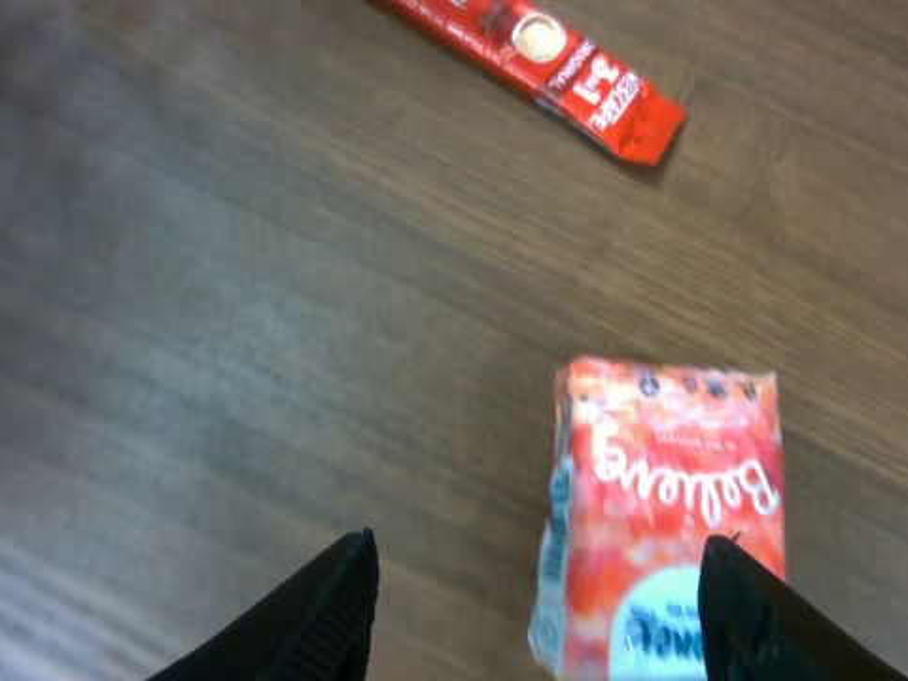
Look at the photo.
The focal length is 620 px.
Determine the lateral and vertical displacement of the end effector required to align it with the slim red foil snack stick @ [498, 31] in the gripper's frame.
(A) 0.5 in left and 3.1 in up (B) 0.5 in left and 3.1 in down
A
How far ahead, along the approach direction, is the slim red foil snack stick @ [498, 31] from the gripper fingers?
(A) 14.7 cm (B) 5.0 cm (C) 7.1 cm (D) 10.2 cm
A
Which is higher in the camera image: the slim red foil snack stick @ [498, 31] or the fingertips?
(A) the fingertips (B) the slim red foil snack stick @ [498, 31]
B
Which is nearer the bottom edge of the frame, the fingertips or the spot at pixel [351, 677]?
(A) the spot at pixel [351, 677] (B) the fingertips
A
